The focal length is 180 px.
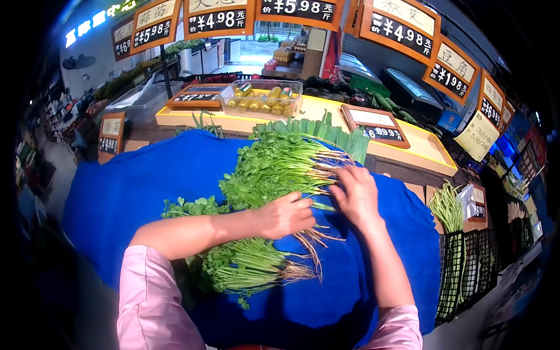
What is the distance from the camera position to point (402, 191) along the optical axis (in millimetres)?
562

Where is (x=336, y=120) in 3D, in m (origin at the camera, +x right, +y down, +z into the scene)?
(0.208, -0.231, 0.703)

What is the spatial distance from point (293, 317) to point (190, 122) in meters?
0.695

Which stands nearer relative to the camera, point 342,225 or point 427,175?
point 342,225

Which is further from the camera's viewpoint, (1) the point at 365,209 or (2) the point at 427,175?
(2) the point at 427,175

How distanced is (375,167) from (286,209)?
0.422m

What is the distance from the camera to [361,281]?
1.093 ft

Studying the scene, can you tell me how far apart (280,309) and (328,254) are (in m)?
0.174

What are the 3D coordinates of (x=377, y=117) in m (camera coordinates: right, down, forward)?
(0.409, -0.267, 0.705)

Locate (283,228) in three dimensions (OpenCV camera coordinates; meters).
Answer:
(-0.006, 0.098, 0.325)

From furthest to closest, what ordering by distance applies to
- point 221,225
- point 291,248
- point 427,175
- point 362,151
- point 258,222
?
point 427,175
point 362,151
point 291,248
point 258,222
point 221,225

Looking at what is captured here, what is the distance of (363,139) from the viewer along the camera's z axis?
544 millimetres

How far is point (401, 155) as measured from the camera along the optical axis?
592mm

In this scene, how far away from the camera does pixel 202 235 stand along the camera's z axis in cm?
25.6

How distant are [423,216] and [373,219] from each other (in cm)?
43.7

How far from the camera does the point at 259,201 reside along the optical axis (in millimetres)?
416

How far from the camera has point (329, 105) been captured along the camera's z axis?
0.764 meters

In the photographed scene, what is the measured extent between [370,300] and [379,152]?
0.486m

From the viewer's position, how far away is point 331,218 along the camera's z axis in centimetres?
40.7

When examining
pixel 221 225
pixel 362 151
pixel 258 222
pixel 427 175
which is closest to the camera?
pixel 221 225

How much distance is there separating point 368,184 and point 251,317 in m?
0.379

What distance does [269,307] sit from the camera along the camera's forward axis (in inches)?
12.81

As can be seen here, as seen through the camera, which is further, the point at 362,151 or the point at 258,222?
the point at 362,151
